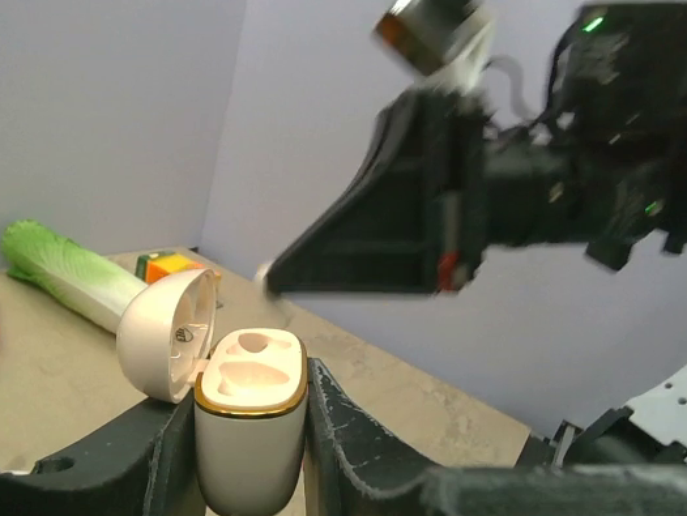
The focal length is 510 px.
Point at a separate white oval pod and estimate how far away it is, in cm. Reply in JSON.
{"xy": [250, 388], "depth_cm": 10.9}
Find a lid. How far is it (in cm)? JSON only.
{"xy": [166, 327], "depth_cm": 10.3}
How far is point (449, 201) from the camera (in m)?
0.236
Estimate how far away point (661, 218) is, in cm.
26.7
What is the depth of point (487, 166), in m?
0.242
